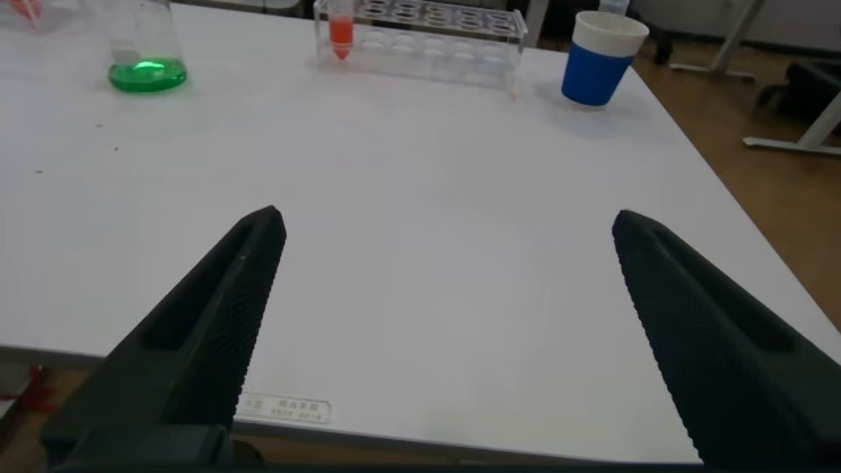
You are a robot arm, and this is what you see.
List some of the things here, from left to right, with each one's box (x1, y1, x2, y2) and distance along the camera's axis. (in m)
- clear plastic tube rack: [314, 0, 527, 92], 0.521 m
- blue and white cup: [561, 11, 649, 106], 0.445 m

